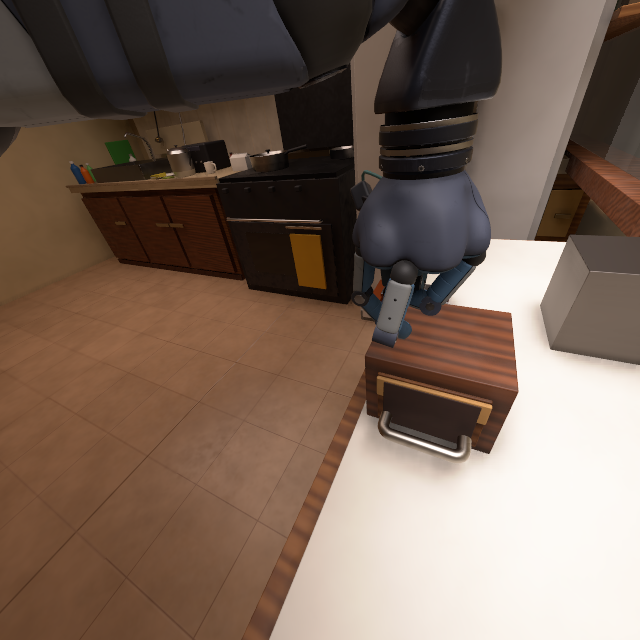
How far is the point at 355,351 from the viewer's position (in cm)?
168.6

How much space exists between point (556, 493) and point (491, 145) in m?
1.246

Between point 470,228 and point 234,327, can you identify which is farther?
point 234,327

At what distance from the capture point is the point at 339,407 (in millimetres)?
1377

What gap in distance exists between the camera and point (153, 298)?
2586 millimetres

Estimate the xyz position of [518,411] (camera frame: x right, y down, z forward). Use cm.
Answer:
(31.3, 14.4, 43.3)

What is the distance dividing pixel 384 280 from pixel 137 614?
4.251ft

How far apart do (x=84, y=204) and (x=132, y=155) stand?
34.21 inches

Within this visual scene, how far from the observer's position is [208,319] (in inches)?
85.73

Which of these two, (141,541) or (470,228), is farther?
(141,541)

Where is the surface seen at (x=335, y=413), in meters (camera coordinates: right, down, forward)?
(0.076, 0.459, 1.352)

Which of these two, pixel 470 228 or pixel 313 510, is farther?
pixel 313 510

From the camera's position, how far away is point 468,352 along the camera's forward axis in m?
0.363

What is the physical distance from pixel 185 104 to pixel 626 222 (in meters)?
0.999

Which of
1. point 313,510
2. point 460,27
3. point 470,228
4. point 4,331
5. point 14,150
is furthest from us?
point 14,150

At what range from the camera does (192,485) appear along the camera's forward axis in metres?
1.155

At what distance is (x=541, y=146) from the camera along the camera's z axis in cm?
103.7

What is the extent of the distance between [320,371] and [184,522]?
2.908 ft

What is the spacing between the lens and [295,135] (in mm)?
2574

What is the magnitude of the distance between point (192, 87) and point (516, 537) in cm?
48.8

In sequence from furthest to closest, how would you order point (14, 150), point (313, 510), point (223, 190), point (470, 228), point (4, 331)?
point (14, 150) → point (4, 331) → point (223, 190) → point (313, 510) → point (470, 228)

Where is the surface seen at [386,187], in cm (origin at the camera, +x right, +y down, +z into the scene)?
(4.5, -9.0, 18.8)

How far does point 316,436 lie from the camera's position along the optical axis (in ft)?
4.153
